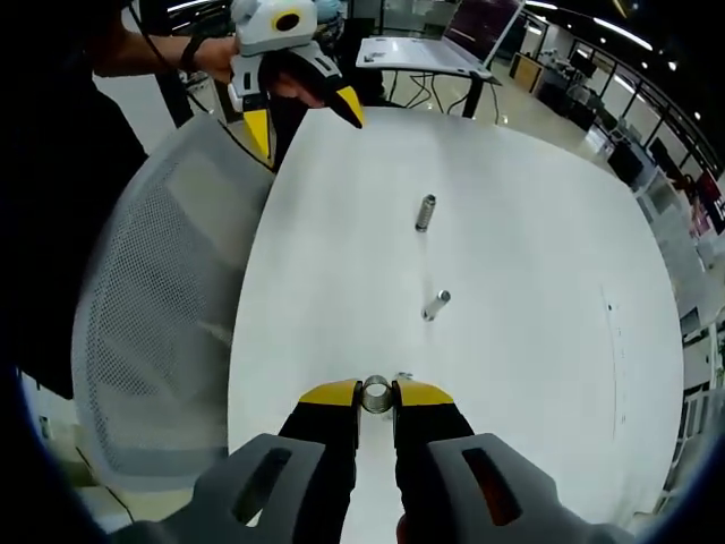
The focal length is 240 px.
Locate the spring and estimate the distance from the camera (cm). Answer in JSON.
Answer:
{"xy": [376, 396], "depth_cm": 11.2}

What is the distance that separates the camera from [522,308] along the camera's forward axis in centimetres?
26.3

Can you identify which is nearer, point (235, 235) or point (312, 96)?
point (312, 96)

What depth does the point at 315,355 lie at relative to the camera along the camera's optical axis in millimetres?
236

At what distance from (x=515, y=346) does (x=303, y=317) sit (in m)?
0.25

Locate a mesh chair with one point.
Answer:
(159, 295)

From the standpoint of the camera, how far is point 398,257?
0.29 meters

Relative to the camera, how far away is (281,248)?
288 millimetres

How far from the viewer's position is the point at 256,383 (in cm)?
21.9

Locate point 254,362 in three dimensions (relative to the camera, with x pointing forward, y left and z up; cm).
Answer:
(22.9, 12.8, -9.3)

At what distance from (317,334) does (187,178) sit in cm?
25.0

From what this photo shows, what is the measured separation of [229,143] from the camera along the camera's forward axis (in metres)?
0.26

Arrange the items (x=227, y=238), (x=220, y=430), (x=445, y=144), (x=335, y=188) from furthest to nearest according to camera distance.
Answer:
(x=445, y=144), (x=335, y=188), (x=227, y=238), (x=220, y=430)

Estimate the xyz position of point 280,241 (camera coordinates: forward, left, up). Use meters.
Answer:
(0.292, 0.118, 0.046)

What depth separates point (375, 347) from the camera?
0.24 meters

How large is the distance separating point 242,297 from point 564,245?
497 millimetres

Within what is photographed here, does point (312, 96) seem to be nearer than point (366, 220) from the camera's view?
Yes

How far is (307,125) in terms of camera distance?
0.42 meters

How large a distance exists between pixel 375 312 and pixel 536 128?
3.32m
